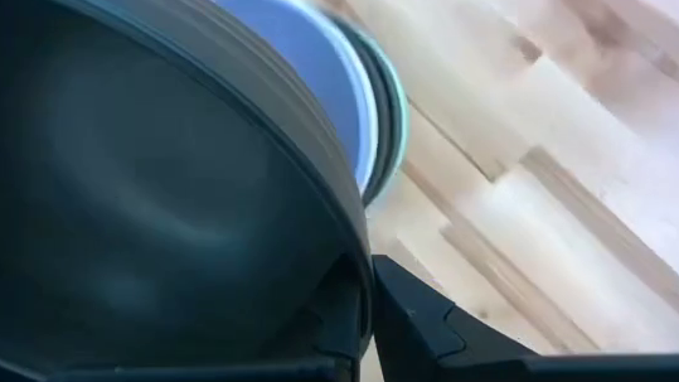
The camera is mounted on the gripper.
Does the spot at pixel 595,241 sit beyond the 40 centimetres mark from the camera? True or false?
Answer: false
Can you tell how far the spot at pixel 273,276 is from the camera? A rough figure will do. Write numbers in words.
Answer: fourteen centimetres
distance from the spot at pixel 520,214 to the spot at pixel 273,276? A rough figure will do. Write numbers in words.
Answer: twenty-three centimetres
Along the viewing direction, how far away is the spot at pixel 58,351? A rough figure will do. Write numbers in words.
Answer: fourteen centimetres
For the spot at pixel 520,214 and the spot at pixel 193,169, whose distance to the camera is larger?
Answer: the spot at pixel 520,214
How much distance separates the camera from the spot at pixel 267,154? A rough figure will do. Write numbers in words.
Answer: twelve centimetres
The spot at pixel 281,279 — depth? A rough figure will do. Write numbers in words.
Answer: fourteen centimetres
